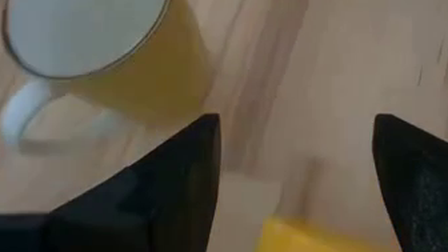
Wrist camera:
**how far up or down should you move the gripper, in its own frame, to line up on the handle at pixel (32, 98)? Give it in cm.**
down by 3.6 cm

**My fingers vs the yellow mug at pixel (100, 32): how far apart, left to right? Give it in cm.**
left by 9.2 cm

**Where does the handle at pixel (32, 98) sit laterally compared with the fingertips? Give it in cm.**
left by 13.0 cm

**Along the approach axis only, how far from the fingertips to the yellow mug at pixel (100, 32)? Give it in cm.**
about 10.8 cm

